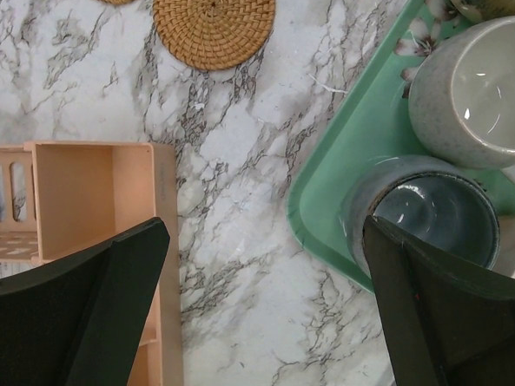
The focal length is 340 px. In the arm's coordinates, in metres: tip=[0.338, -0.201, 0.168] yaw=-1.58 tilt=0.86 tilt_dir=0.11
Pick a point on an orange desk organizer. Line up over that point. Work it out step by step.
Orange desk organizer: pixel (89, 191)
Where the gripper would land: (292, 201)
Error right in the picture ≈ -0.168 m
Error up in the picture ≈ 0.008 m
Picture right, in the arm's axes = (cos(yaw), sin(yaw)) = (cos(-1.58), sin(-1.58)) = (-0.009, -1.000)
Picture up, in the arm's axes = (-sin(yaw), cos(yaw)) = (1.000, -0.009)
Move = error right * picture right + error up * picture up = -0.168 * (-0.009, -1.000) + 0.008 * (1.000, -0.009) = (0.010, 0.168) m
Goal = tip + move = (0.338, -0.201) + (0.010, 0.168) = (0.348, -0.033) m
Length of the move = sqrt(0.010^2 + 0.168^2) = 0.168 m
Lined up already (within 0.02 m)? 0.168 >= 0.02, so no
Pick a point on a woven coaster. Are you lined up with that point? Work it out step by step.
Woven coaster: pixel (213, 13)
Where the gripper would land: (292, 201)
Error right in the picture ≈ -0.069 m
Error up in the picture ≈ 0.161 m
Picture right, in the arm's axes = (cos(yaw), sin(yaw)) = (cos(-1.58), sin(-1.58)) = (-0.009, -1.000)
Picture up, in the arm's axes = (-sin(yaw), cos(yaw)) = (1.000, -0.009)
Move = error right * picture right + error up * picture up = -0.069 * (-0.009, -1.000) + 0.161 * (1.000, -0.009) = (0.162, 0.068) m
Goal = tip + move = (0.338, -0.201) + (0.162, 0.068) = (0.500, -0.133) m
Length of the move = sqrt(0.162^2 + 0.068^2) = 0.176 m
Lined up (within 0.02 m)? 0.176 >= 0.02, so no
